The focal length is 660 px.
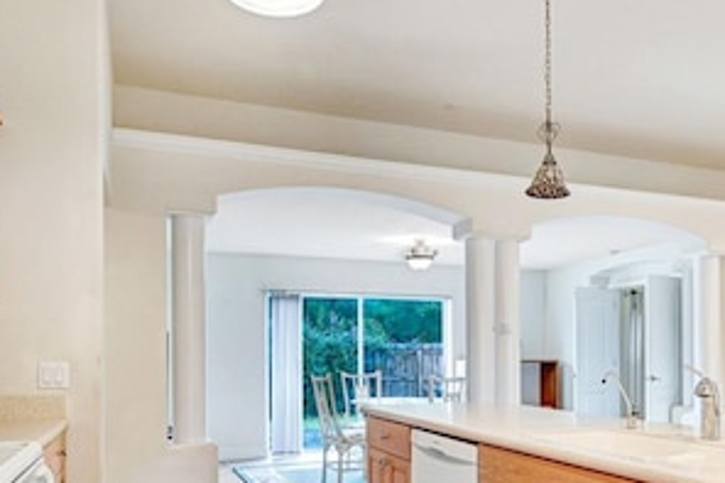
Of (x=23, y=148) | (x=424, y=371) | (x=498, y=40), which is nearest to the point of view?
(x=23, y=148)

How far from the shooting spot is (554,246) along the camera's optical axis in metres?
7.77

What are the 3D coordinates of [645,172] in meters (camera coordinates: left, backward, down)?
(-2.50, -5.74, -0.58)

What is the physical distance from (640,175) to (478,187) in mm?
1729

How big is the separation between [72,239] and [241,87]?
180cm

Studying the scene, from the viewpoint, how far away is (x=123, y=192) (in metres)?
4.11

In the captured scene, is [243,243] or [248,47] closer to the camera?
[248,47]

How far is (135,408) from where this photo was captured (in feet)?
12.8

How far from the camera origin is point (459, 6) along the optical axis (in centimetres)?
338

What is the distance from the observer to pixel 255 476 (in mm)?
6298

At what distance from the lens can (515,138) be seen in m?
5.23

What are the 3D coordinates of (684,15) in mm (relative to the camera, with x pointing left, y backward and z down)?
(-1650, -3418, -1124)

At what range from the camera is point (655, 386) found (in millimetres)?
7185

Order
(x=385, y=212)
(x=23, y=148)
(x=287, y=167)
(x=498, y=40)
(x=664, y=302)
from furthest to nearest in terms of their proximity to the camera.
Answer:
1. (x=664, y=302)
2. (x=385, y=212)
3. (x=287, y=167)
4. (x=498, y=40)
5. (x=23, y=148)

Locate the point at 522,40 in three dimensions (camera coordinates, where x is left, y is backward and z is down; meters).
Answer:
(-0.89, -3.70, -1.06)

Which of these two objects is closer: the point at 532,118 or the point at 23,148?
the point at 23,148

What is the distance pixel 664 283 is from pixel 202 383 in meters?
5.58

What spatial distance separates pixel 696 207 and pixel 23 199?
515cm

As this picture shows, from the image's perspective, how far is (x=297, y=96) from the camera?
14.7 ft

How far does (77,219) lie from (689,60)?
339 centimetres

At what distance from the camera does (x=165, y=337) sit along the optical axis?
159 inches

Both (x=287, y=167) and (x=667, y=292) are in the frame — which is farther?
(x=667, y=292)

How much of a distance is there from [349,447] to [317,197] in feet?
7.28
